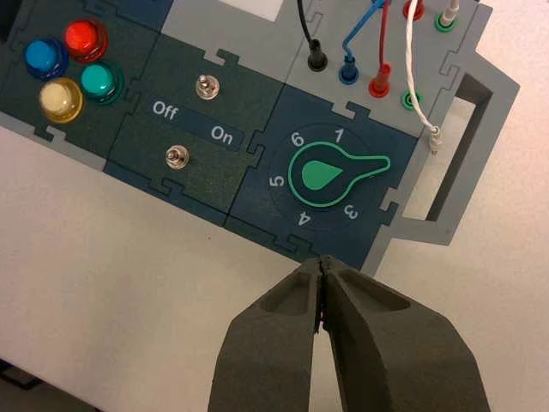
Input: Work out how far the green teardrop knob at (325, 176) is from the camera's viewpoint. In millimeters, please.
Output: 225 mm.
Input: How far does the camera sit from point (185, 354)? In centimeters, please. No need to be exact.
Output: 35 cm.
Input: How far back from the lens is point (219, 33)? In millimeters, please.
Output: 259 mm.
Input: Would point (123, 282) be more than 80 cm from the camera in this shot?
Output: No.
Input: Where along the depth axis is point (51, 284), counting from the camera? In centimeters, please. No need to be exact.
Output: 38 cm.
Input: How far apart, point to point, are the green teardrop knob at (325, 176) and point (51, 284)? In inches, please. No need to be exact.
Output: 12 in.
